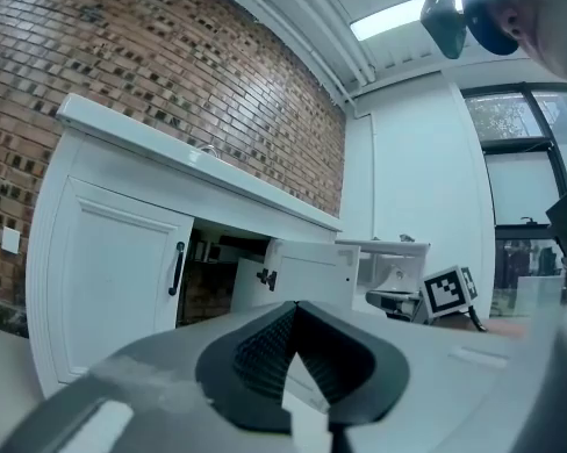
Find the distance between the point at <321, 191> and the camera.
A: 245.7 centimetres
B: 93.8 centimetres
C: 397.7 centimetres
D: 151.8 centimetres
D
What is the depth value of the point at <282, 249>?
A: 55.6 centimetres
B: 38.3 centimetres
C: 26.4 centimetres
A
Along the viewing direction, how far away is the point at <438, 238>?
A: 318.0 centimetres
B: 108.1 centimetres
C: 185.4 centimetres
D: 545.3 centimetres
B
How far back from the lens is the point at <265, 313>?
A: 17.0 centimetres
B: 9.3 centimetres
B
